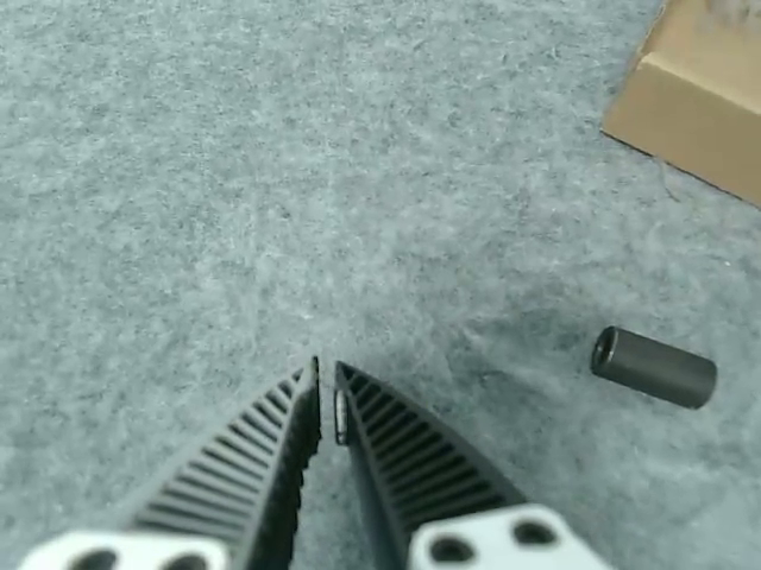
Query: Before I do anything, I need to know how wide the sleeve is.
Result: 1.7 centimetres
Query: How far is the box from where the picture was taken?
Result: 19.0 centimetres
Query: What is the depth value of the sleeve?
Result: 16.9 centimetres
